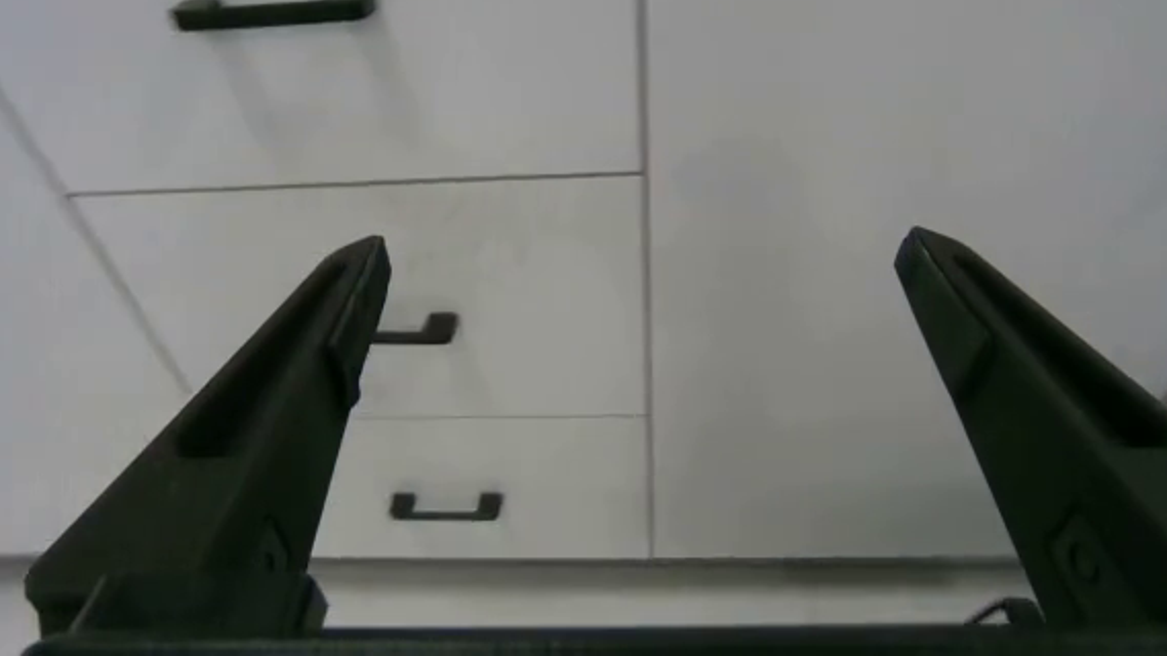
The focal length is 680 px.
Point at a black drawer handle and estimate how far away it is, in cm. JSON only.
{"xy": [204, 13], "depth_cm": 32.6}
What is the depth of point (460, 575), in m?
0.757
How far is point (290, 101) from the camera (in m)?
0.372
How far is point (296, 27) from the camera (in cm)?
34.5
